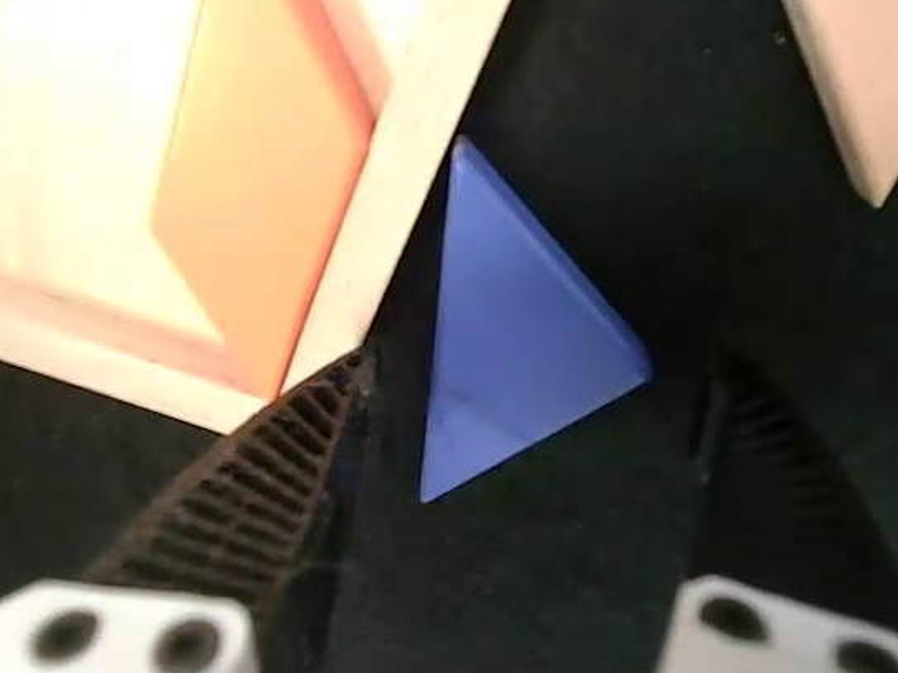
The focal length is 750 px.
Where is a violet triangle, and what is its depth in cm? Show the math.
Location: (510, 323)
Edge pixels: (437, 320), (637, 338)
Size in pixels = sqrt((637 - 437)^2 + (338 - 320)^2) = 201 px
Real size: about 3.3 cm
Distance = focal length * real size / size in pixels = 750 * 3.3 / 201 = 12.3 cm
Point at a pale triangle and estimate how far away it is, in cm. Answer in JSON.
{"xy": [882, 32], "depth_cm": 9.7}
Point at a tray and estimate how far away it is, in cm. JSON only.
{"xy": [450, 98], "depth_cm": 10.2}
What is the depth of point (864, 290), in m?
0.119
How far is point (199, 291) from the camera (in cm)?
11.9
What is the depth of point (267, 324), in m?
0.122
